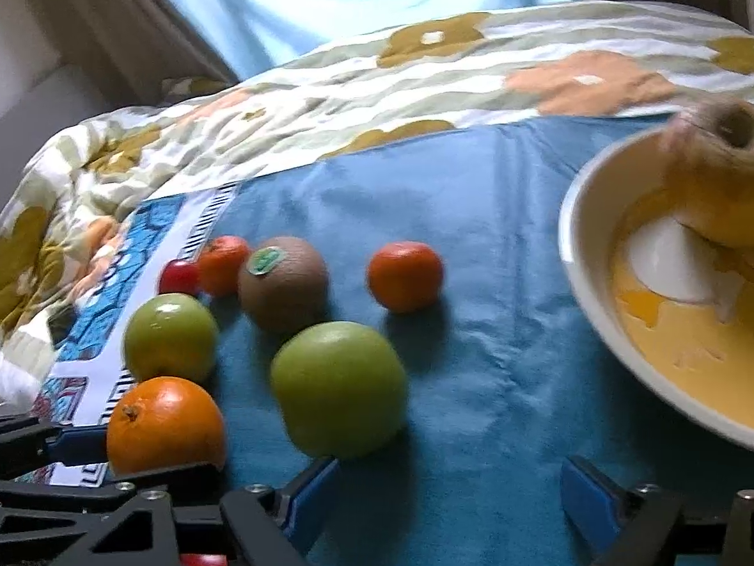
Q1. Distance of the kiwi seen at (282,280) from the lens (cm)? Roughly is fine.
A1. 22 centimeters.

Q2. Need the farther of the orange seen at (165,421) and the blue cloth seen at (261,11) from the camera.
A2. The blue cloth.

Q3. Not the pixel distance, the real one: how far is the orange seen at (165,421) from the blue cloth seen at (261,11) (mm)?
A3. 1654 millimeters.

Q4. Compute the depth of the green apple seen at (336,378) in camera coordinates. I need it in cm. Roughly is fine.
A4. 17 centimeters.

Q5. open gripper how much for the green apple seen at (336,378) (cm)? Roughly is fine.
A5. 5 centimeters.

